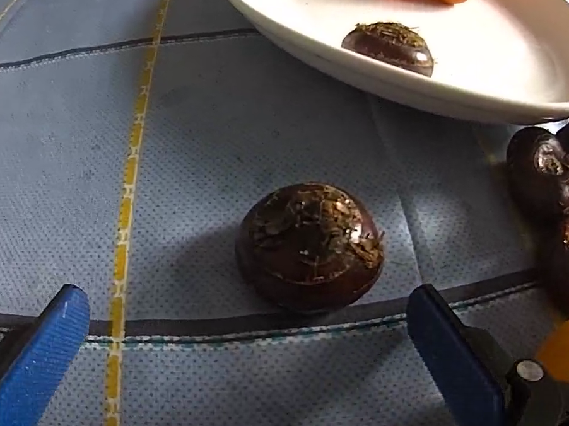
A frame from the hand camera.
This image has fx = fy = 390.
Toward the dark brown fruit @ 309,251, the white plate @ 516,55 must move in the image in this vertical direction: down.
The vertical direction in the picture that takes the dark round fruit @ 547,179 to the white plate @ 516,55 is up.
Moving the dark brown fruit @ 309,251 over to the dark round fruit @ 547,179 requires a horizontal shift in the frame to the right.
